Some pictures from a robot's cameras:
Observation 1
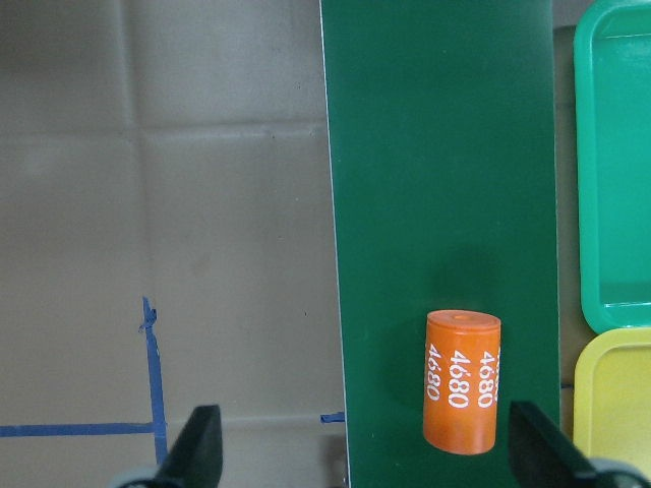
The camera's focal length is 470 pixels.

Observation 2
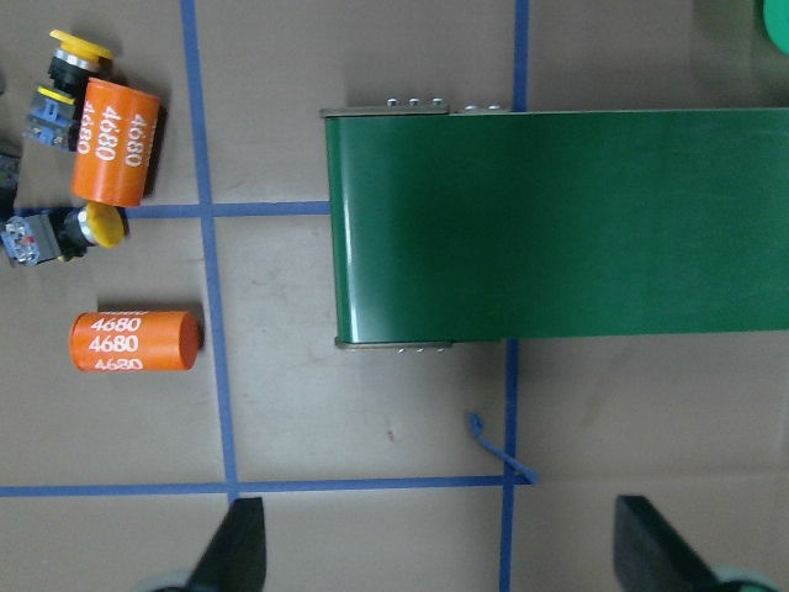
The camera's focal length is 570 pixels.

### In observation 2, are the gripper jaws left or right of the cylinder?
Right

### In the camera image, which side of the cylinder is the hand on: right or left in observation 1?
Left

